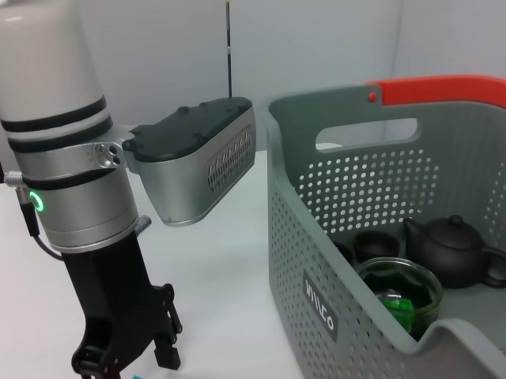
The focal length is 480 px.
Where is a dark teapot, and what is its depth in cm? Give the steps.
Location: (451, 248)
Edge pixels: (454, 215), (454, 287)
Apparent span = 287 - 215 = 72 px
Physical span ≈ 7.3 cm
Distance = focal length × physical span / apparent span = 480 × 7.3 / 72 = 48.7 cm
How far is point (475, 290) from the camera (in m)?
0.494
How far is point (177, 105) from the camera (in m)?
0.849
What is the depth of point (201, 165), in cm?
26.6
